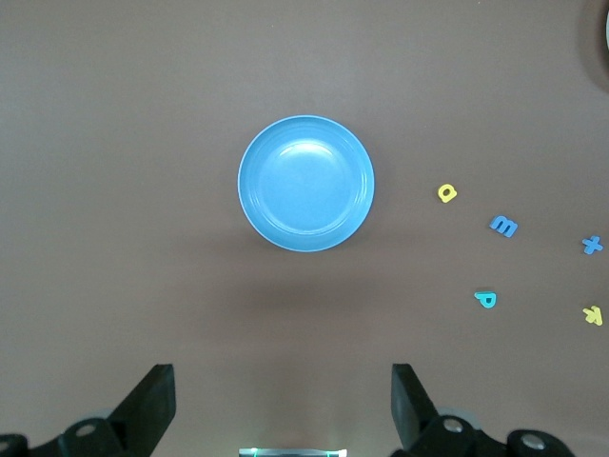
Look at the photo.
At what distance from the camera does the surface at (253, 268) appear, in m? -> 0.587m.
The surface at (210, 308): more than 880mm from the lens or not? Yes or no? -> No.
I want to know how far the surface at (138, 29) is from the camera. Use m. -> 0.514m.
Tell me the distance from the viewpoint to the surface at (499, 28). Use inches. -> 20.1in.
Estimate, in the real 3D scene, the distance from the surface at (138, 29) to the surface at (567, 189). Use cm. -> 67.3cm.
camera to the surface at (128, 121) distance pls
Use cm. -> 54.0cm.
